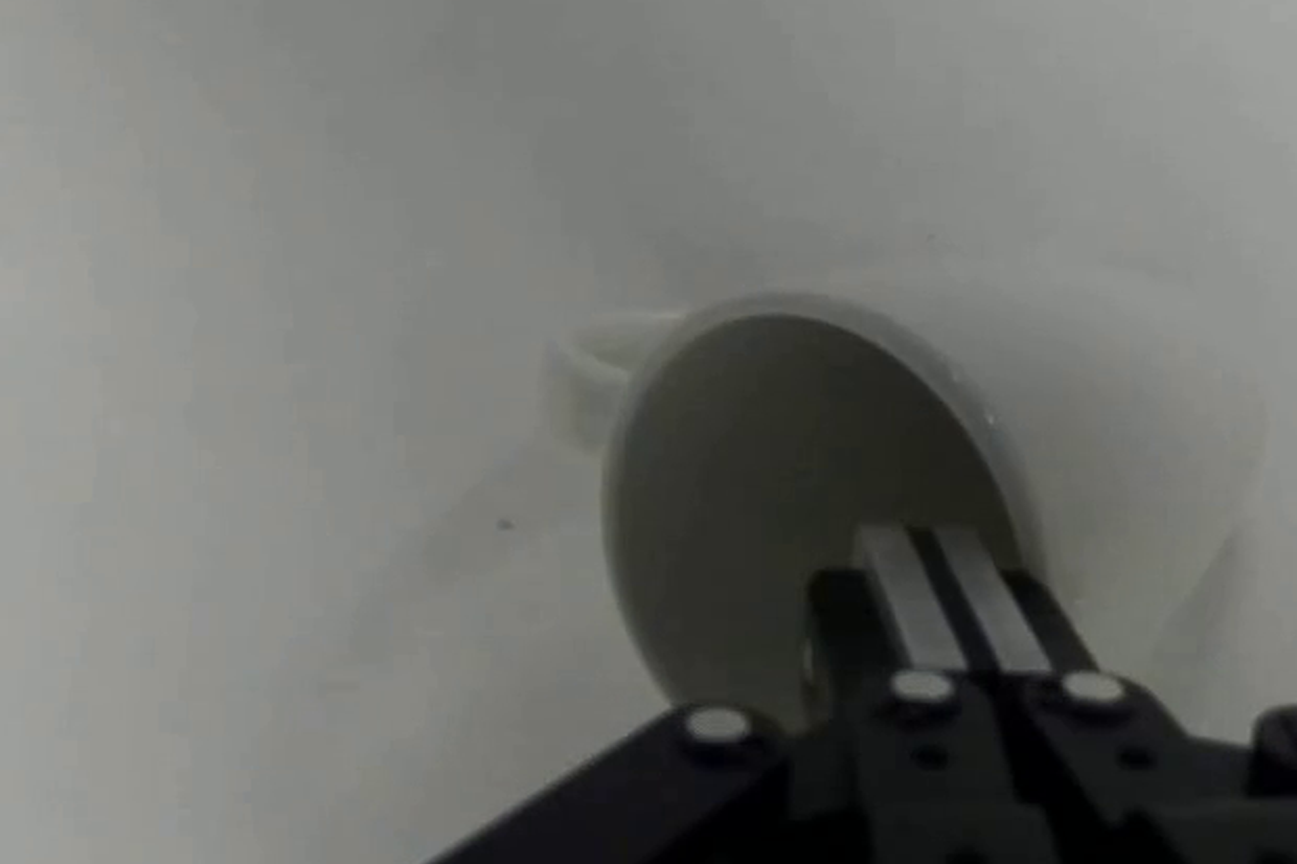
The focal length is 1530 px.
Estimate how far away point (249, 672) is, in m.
0.297
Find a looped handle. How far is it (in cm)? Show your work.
Location: (601, 350)
Edge pixels: (553, 433), (627, 312)
Span in pixels = √((627 − 553)² + (433 − 312)²) = 142 px
Actual span ≈ 2.7 cm
Distance from the camera = focal length × actual span ÷ span in pixels = 1530 × 2.7 ÷ 142 = 29.1 cm
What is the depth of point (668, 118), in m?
0.269
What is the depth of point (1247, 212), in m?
0.280
